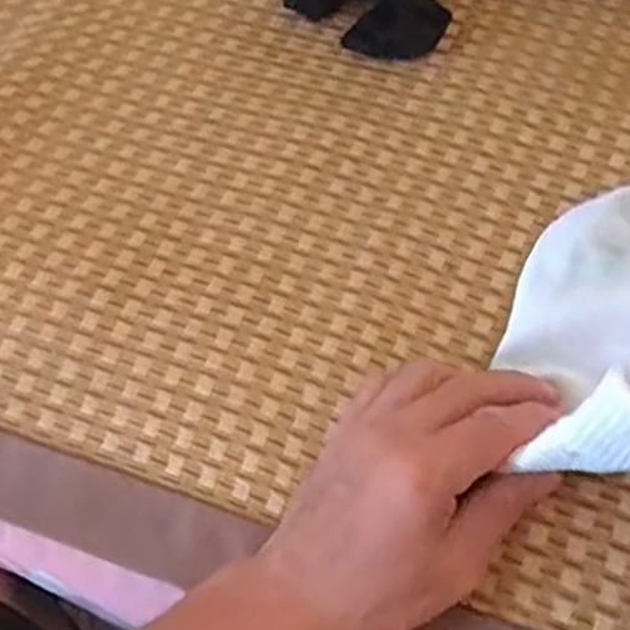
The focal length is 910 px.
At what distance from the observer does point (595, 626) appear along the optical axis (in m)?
0.408

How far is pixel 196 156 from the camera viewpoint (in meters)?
0.554

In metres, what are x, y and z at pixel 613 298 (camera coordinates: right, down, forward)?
(0.157, -0.009, 0.471)

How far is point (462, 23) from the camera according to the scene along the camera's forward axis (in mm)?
582

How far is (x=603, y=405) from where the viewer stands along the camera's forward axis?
1.101ft

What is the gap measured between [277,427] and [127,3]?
33.0 cm

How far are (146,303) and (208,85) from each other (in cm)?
16.0

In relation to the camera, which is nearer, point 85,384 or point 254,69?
point 85,384

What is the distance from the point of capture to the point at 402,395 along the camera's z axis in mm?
425

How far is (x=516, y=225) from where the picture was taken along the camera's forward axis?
514mm

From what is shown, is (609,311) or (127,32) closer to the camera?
(609,311)

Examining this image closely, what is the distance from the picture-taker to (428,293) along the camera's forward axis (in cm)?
49.5

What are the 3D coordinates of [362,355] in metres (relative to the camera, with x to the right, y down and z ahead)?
(0.025, 0.021, 0.478)

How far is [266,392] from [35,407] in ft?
0.406

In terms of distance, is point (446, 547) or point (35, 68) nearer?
point (446, 547)

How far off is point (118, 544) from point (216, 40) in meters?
0.328

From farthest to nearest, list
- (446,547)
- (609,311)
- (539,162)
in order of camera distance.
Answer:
(539,162) → (609,311) → (446,547)

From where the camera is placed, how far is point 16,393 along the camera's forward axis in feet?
1.606

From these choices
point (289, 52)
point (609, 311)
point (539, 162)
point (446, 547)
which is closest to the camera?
point (446, 547)

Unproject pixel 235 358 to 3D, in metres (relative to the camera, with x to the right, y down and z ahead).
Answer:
(-0.042, 0.023, 0.482)

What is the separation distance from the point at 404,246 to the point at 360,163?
6.5 cm

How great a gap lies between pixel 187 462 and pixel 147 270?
4.56 inches

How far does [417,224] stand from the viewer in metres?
0.514
